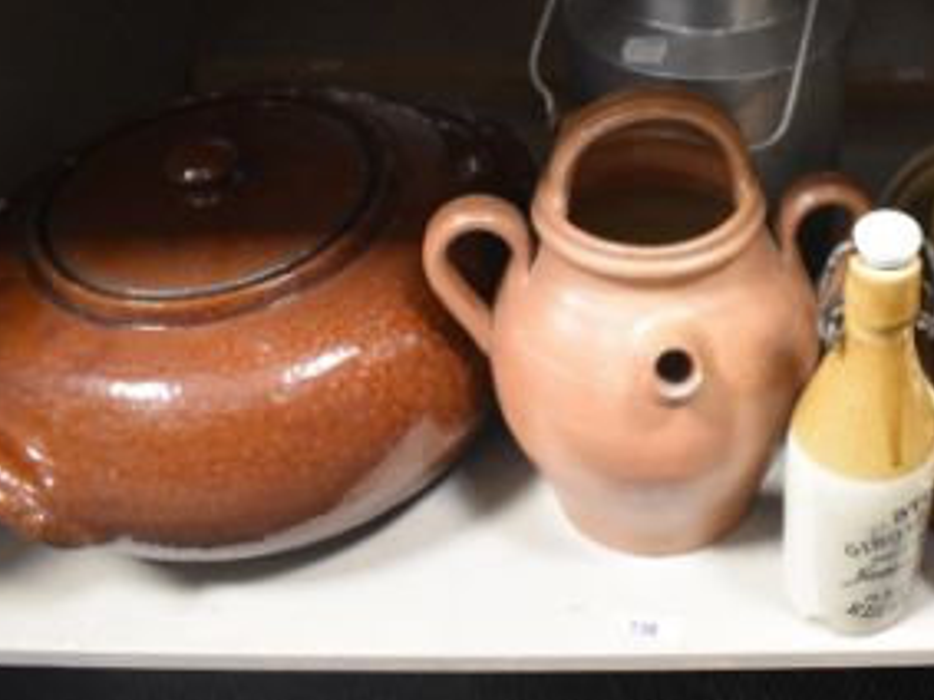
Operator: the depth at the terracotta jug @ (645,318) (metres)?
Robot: About 0.867 metres from the camera.
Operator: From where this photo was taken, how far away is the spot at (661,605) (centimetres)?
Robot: About 97.9 centimetres.
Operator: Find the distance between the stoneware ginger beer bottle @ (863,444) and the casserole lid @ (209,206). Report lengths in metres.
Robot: My estimate is 0.383 metres.
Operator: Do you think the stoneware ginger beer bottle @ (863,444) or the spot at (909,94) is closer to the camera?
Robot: The stoneware ginger beer bottle @ (863,444), by the look of it.
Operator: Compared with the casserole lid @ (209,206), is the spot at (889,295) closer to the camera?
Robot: Yes.
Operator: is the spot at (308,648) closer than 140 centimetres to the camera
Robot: Yes.
